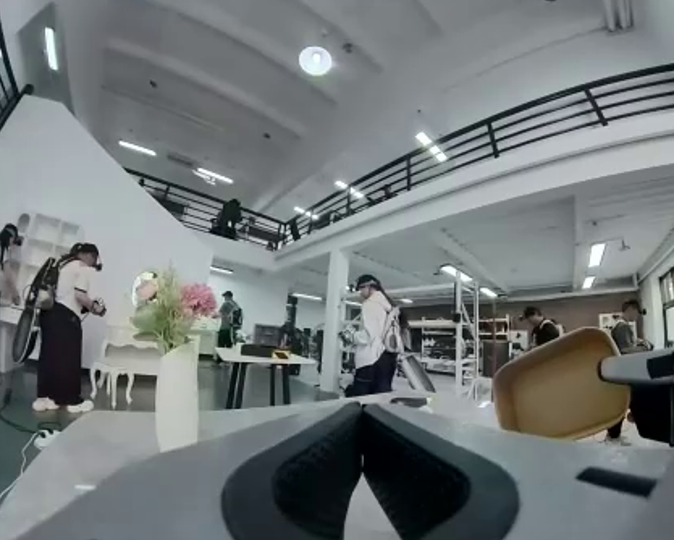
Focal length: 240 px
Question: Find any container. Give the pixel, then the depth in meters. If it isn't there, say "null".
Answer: (561,385), 0.2 m

